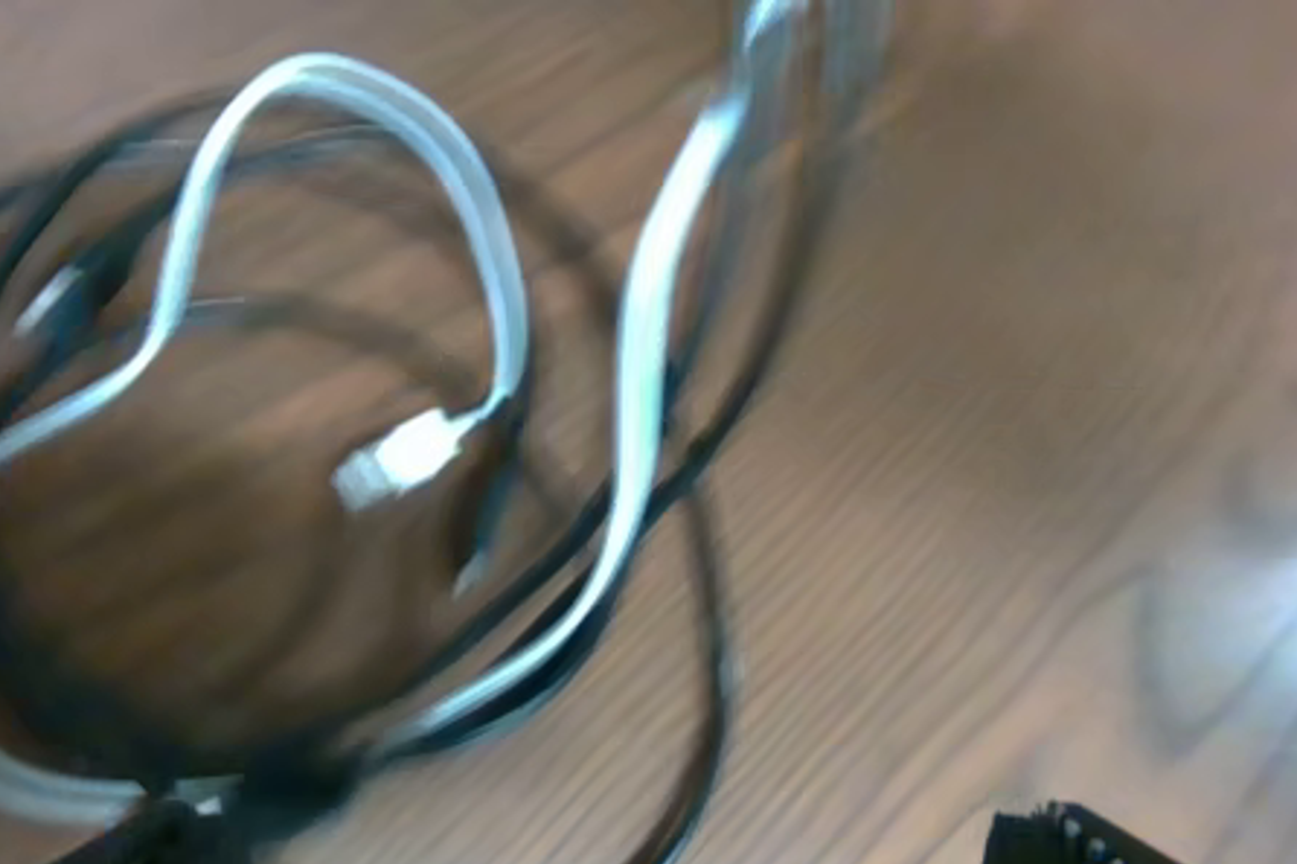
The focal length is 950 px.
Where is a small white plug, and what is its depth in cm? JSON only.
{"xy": [405, 455], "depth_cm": 25.1}
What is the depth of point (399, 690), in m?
0.231
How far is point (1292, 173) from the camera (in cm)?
43.0
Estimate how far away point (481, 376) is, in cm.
26.5
